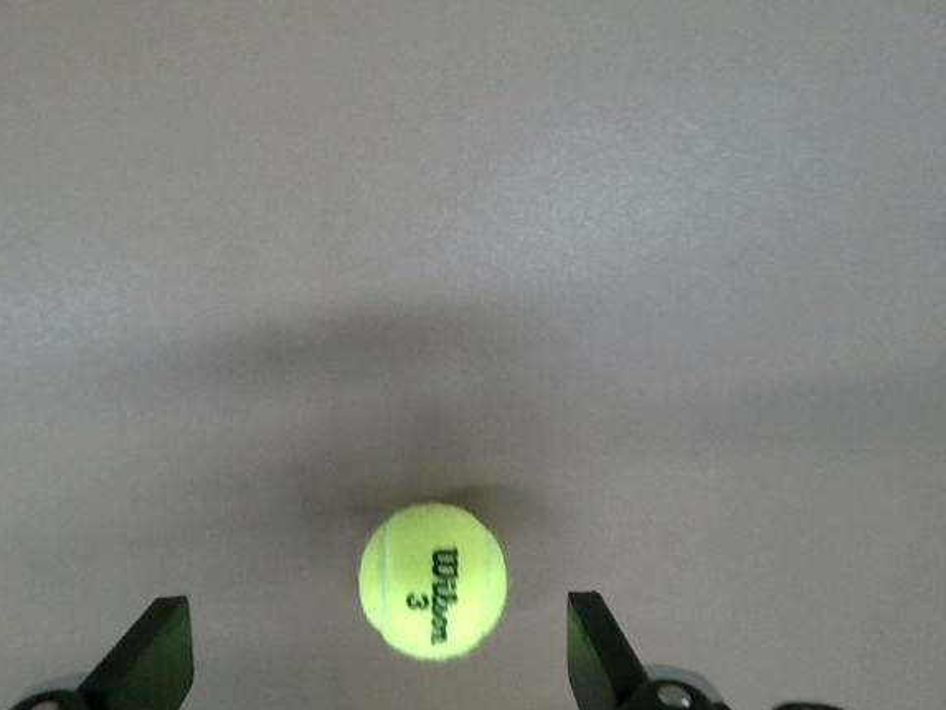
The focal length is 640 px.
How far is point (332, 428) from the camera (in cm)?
32.1
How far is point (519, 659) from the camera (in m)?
0.329
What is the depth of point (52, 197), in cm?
31.8
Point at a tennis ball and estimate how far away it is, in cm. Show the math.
Location: (435, 563)
Edge pixels: (379, 528), (485, 634)
Apparent size = √((485 - 379)² + (634 - 528)²) = 150 px
Real size ≈ 6.4 cm
Depth = focal length · real size / apparent size = 640 · 6.4 / 150 = 27.3 cm
